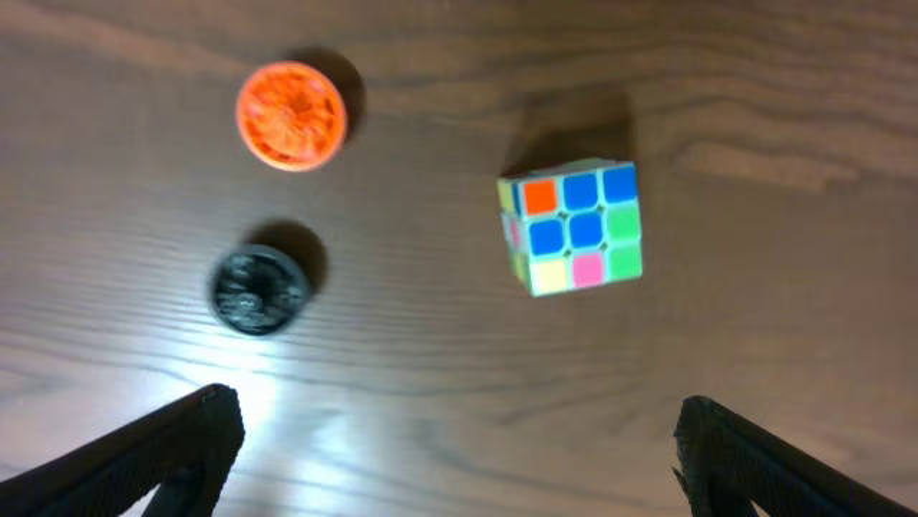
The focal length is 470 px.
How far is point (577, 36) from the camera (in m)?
0.255
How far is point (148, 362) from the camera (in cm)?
27.1
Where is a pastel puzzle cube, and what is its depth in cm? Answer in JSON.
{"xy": [568, 203], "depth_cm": 21.6}
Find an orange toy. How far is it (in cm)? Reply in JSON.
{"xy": [291, 115], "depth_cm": 22.7}
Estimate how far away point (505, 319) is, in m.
0.286
